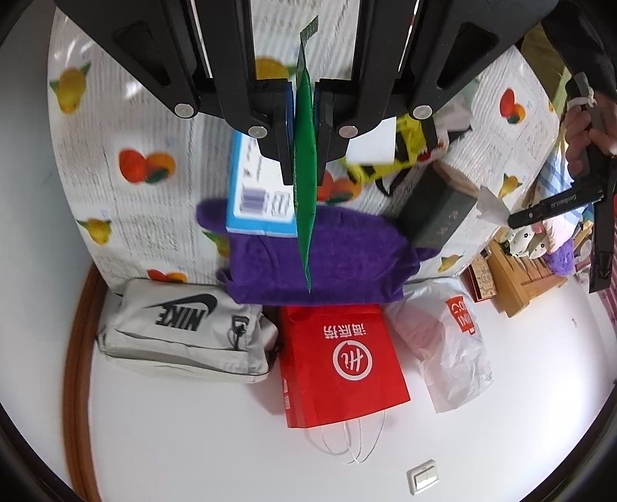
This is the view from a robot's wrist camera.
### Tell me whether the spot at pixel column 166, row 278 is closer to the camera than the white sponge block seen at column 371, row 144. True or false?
False

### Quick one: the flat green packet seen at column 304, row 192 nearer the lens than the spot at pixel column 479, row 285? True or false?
True

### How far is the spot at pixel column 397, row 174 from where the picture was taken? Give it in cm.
28.4cm

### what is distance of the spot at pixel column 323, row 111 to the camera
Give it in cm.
6.6cm

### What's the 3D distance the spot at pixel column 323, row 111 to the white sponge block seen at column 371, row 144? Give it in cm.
15.9cm

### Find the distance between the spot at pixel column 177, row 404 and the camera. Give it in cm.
36.4cm

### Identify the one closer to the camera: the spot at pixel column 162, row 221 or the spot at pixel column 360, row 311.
The spot at pixel column 162, row 221

